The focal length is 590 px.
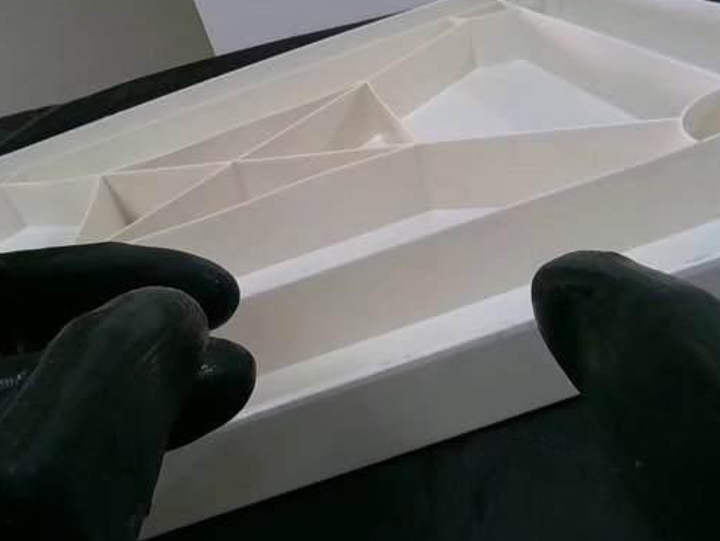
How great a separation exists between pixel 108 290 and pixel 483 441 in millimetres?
102

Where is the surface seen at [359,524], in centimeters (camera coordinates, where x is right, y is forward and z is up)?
(0.0, 15.0, -6.3)

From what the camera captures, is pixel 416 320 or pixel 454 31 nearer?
pixel 416 320

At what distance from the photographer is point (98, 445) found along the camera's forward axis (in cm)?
6.3

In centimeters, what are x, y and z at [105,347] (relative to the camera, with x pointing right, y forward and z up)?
(-3.1, 7.0, -0.9)

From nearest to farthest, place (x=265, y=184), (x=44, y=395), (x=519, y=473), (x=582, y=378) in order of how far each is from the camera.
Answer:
(x=44, y=395)
(x=582, y=378)
(x=519, y=473)
(x=265, y=184)

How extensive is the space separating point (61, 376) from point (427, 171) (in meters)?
0.171

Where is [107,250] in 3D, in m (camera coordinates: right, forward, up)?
(-0.063, 0.142, 0.005)

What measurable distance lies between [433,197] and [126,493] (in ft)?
0.563

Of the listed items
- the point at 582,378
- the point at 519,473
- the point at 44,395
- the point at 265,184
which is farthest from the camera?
the point at 265,184

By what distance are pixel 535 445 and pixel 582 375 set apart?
0.073 meters

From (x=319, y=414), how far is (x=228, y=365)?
42 millimetres

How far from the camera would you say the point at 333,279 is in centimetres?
15.6

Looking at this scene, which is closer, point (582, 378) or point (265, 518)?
point (582, 378)

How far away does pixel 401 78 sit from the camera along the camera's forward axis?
31.6 cm

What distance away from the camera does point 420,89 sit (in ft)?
1.061

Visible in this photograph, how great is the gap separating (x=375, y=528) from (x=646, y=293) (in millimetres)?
98

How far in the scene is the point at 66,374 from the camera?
0.065 m

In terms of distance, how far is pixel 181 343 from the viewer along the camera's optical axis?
8.4cm

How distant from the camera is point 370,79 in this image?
304 mm

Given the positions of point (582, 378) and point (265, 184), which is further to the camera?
point (265, 184)

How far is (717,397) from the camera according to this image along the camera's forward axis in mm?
66

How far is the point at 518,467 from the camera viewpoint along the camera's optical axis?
0.152 metres
